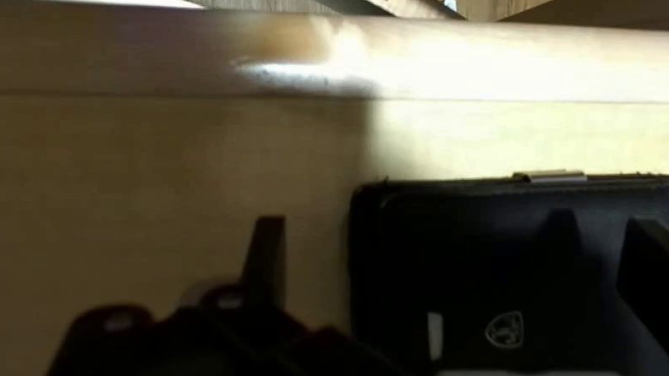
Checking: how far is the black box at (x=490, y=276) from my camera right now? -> approx. 7.3 inches
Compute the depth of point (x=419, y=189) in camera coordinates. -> approx. 7.1 inches
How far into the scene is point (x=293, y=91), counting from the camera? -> approx. 7.0 inches
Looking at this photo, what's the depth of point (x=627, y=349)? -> approx. 7.9 inches
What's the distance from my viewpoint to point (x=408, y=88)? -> approx. 7.3 inches
